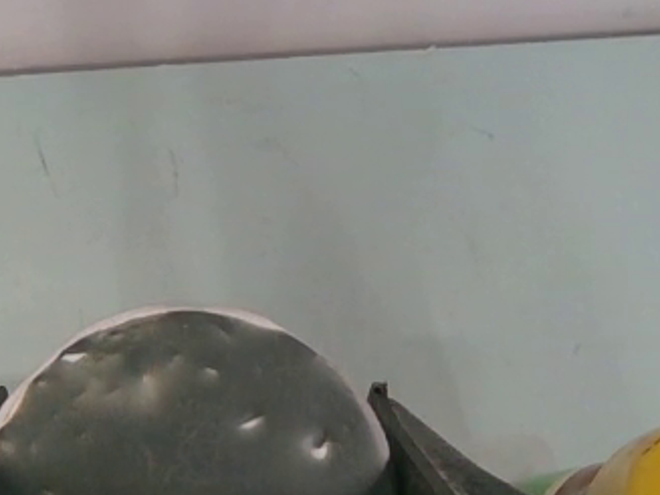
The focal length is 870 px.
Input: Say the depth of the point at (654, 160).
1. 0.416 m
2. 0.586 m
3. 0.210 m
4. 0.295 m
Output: 1. 0.416 m
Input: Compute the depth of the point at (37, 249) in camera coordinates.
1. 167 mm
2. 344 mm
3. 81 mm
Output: 2. 344 mm
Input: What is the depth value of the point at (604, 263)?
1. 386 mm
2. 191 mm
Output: 1. 386 mm
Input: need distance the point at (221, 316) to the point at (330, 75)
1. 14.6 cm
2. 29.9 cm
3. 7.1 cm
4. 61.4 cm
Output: 2. 29.9 cm
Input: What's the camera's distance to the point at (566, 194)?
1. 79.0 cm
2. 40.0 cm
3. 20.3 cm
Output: 2. 40.0 cm
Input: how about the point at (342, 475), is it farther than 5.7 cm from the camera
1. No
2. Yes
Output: 2. Yes
